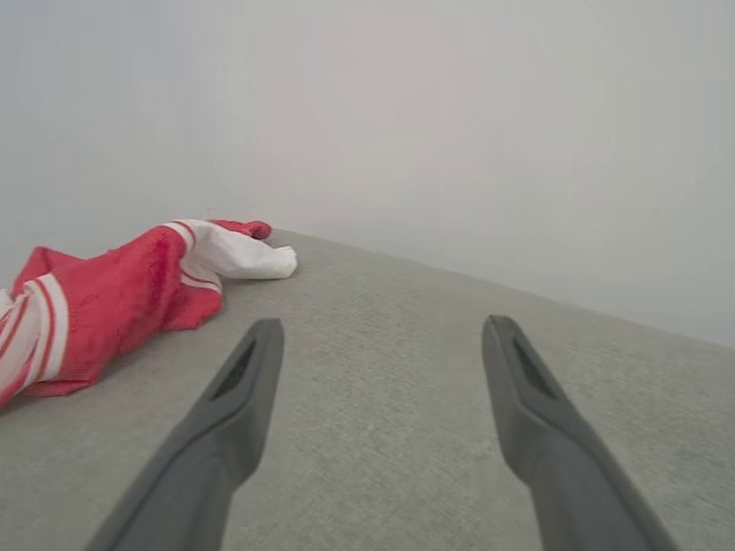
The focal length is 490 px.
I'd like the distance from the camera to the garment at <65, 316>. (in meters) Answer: 0.325 m
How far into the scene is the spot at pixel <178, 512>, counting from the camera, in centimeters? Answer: 6.7 cm
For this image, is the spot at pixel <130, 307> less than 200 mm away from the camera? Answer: no
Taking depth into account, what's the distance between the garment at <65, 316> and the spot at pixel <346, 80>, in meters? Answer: 0.391 m
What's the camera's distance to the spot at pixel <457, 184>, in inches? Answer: 20.9 in
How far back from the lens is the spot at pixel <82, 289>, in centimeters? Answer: 33.6 cm
